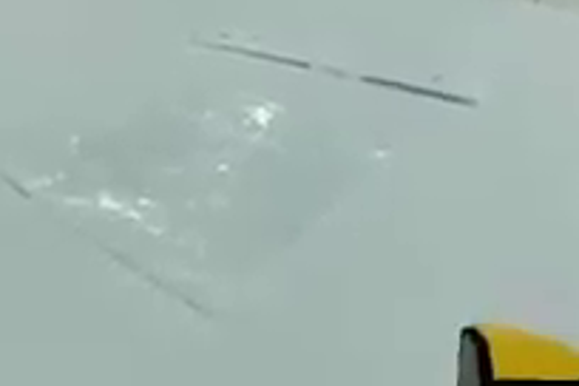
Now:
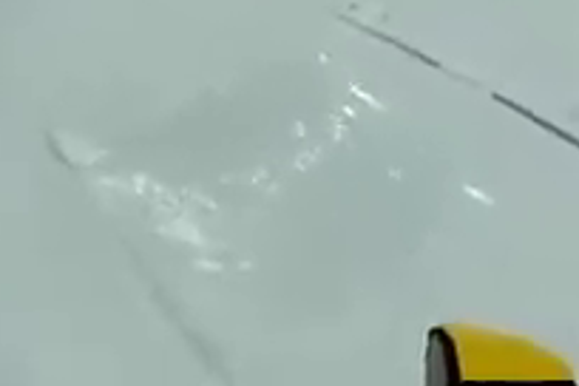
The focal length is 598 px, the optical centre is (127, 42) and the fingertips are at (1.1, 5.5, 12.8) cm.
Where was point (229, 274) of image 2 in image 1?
[192, 252]
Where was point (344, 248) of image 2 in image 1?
[277, 213]
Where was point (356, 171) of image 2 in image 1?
[268, 159]
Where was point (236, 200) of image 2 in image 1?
[174, 197]
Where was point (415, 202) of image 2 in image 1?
[330, 174]
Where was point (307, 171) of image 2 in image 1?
[227, 166]
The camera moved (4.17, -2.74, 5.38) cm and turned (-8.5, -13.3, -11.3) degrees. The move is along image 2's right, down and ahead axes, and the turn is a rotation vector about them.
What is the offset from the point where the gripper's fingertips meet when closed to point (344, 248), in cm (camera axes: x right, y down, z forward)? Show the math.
In image 1: (277, 213)
Lens distortion: too large to triangulate
Depth by eye: about 27.7 cm
Right of the camera: about 11.0 cm
Down from the camera: about 10.5 cm
From the fingertips = (right, down, depth) - fingertips = (11.0, 10.5, 27.7) - (1.1, 5.5, 12.8) = (9.9, 5.0, 14.9) cm
Would the fingertips close on that exact spot? no
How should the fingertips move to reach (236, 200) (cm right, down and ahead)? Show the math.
In image 1: (174, 197)
Lens distortion: small
Without the rotation = (174, 197) rotated by (8.5, 13.3, 11.3) degrees = (291, 130)
Parallax in y = 130 - 200 = -70 px
Pixels from centre = 130 - 42 = 88 px
Depth = (focal length * move down - pixels from centre * move ahead) / parallax = (598 * (-2.74) - 88 * 5.38) / (-70) = (-1638.52 - 473.44) / (-70) = -2111.96 / (-70) = 30.2 cm
Right of the camera: about 5.7 cm
Down from the camera: about 8.2 cm
From the fingertips = (right, down, depth) - fingertips = (5.7, 8.2, 30.2) - (1.1, 5.5, 12.8) = (4.6, 2.7, 17.4) cm
Would the fingertips close on that exact spot? no
